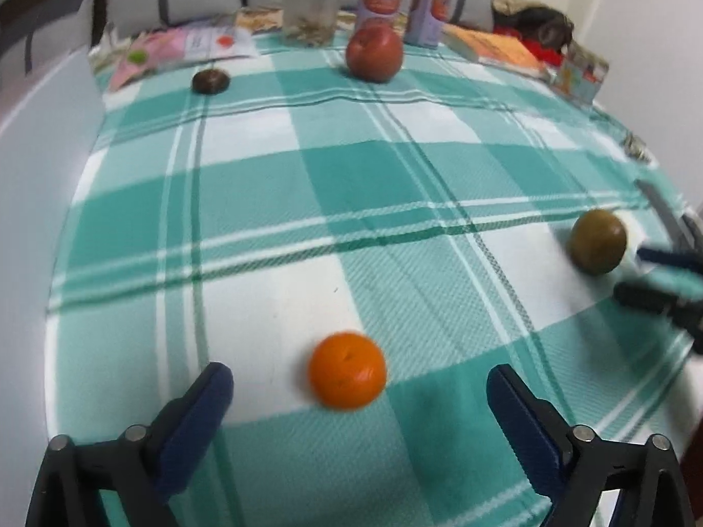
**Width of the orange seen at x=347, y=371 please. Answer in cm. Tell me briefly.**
The orange seen at x=347, y=371: about 3.2 centimeters.

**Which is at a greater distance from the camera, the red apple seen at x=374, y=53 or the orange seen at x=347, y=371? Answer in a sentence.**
The red apple is further.

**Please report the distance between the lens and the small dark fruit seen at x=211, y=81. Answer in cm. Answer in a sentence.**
The small dark fruit seen at x=211, y=81 sits about 25.4 centimeters away.

